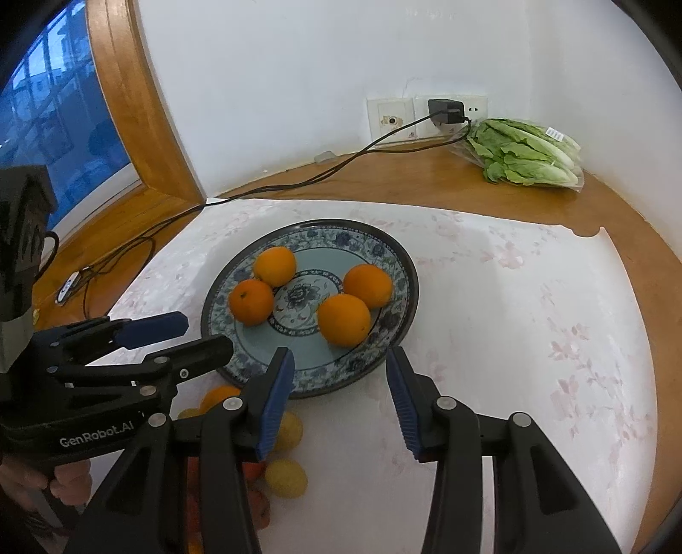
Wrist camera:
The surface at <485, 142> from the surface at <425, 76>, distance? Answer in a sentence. A straight line from the surface at <485, 142> to the surface at <425, 76> would be 182 mm long.
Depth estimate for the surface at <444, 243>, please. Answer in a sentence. From where the picture was taken, the surface at <444, 243> is about 233 mm away.
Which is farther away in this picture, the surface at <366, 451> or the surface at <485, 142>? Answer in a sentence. Given the surface at <366, 451> and the surface at <485, 142>, the farther one from the lens is the surface at <485, 142>.
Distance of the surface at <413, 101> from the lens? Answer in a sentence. The surface at <413, 101> appears at a camera distance of 384 mm.
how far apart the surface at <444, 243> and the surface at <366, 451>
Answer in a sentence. From the surface at <444, 243> to the surface at <366, 451> it is 189 mm.
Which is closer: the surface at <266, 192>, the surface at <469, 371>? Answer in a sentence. Between the surface at <469, 371> and the surface at <266, 192>, the nearer to the camera turns out to be the surface at <469, 371>.
